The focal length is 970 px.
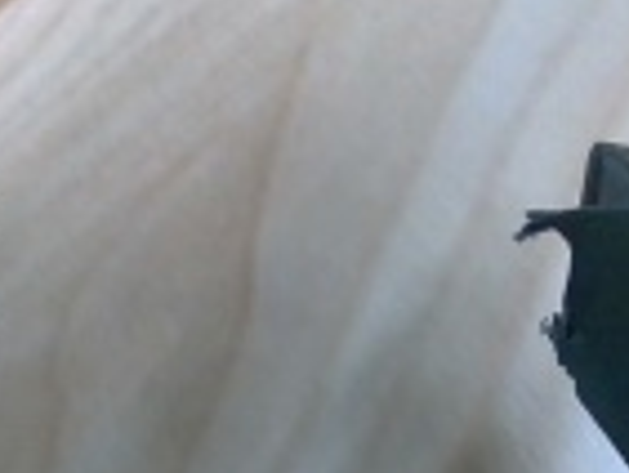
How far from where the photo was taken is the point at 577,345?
10.4 cm

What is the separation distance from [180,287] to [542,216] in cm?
4.8

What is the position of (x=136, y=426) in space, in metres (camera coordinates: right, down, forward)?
(-0.023, 0.025, 0.124)

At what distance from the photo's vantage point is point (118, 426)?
12.4 centimetres

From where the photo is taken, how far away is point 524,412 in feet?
0.409

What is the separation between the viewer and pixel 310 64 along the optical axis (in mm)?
147

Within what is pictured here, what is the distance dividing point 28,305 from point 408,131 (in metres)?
0.059

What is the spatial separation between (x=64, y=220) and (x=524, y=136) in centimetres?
6.6

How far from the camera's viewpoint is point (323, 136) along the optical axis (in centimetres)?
14.2

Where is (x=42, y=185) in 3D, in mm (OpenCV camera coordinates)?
(-40, -8, 138)

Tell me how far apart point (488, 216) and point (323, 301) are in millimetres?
26

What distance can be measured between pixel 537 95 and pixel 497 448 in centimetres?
5.2

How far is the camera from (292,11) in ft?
0.497

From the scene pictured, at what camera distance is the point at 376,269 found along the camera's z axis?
0.133m

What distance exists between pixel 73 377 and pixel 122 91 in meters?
0.045

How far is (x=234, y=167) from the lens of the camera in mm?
140

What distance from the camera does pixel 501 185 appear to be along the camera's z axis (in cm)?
13.8

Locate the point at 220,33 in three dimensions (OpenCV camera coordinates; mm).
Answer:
(-15, -31, 150)
